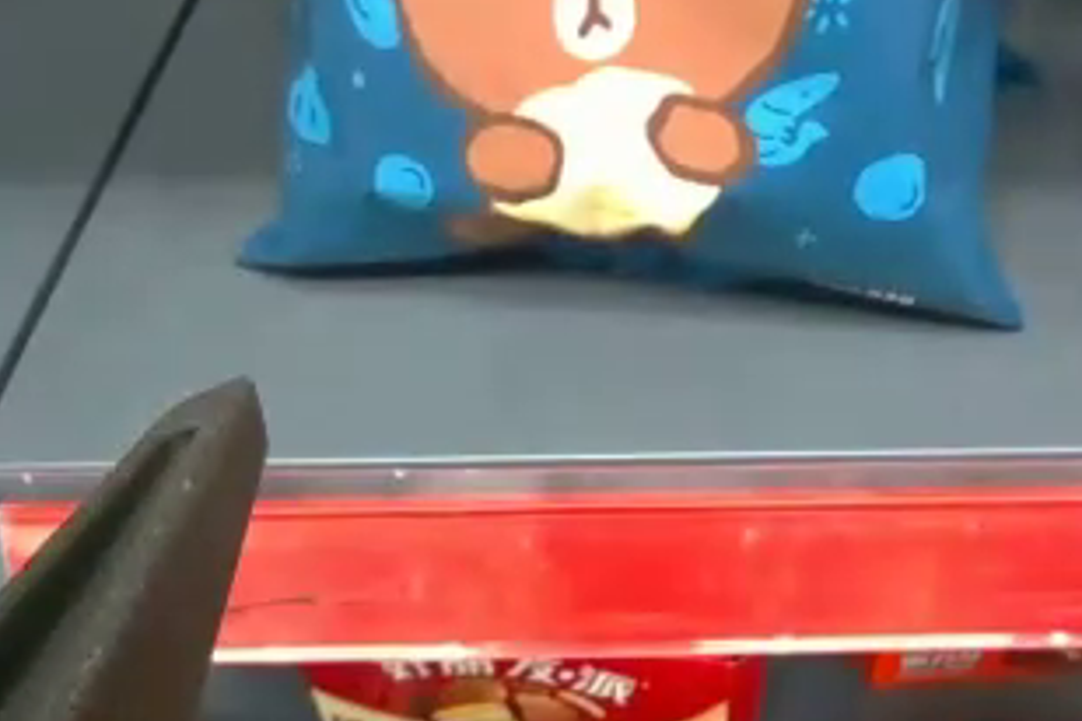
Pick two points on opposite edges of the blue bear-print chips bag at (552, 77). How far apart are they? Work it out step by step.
Real size ≈ 16.5 cm
Edge pixels: (292, 77), (992, 77)
Apparent size = 992 - 292 = 700 px
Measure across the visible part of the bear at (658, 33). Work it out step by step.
Real size ≈ 8.5 cm
Edge pixels: (407, 33), (796, 33)
Apparent size = 796 - 407 = 389 px
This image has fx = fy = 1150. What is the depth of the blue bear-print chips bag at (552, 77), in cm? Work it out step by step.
Distance from the camera = focal length * real size / apparent size = 1150 * 16.5 / 700 = 27.1 cm
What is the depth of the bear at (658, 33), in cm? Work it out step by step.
Distance from the camera = focal length * real size / apparent size = 1150 * 8.5 / 389 = 25.1 cm
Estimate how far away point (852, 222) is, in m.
0.27
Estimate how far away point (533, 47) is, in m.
0.25
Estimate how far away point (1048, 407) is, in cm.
27.9
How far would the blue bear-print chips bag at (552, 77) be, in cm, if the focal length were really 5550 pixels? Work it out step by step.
Distance from the camera = focal length * real size / apparent size = 5550 * 16.5 / 700 = 130.8 cm
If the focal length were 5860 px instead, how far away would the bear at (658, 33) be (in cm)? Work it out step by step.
Distance from the camera = focal length * real size / apparent size = 5860 * 8.5 / 389 = 128.0 cm
